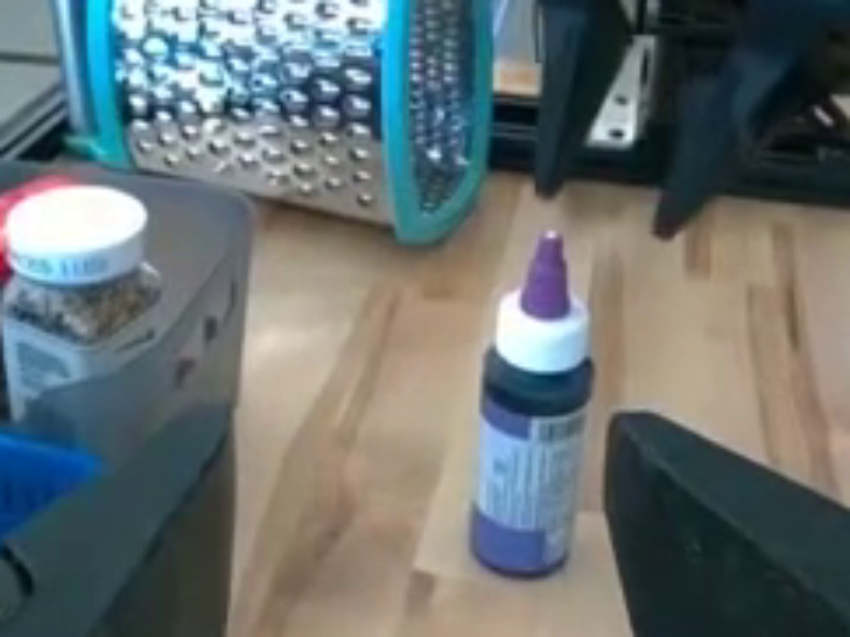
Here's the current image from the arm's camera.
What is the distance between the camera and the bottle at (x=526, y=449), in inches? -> 13.9
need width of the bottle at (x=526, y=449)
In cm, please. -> 3.2
